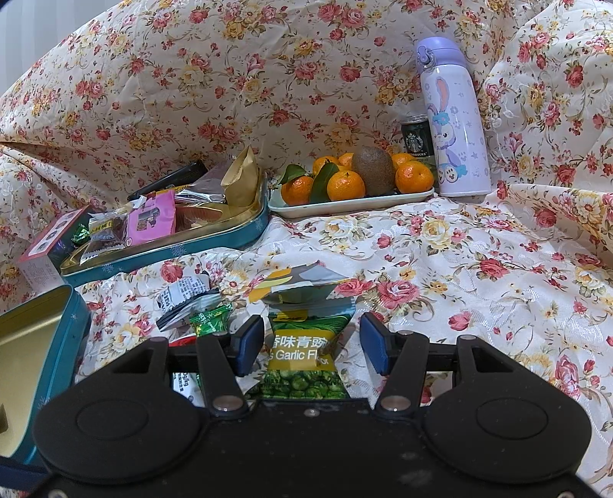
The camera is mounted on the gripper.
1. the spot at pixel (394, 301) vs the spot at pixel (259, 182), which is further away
spot at pixel (259, 182)
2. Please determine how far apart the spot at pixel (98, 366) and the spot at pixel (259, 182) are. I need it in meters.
0.270
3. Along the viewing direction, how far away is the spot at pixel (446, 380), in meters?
0.117
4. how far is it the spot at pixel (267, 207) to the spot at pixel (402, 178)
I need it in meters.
0.149
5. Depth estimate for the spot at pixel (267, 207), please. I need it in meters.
0.307
